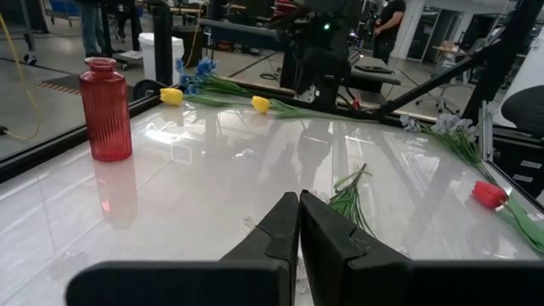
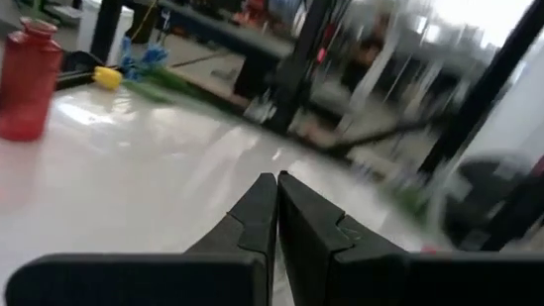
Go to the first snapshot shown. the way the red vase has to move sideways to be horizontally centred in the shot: right.
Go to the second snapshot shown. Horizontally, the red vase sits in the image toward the left.
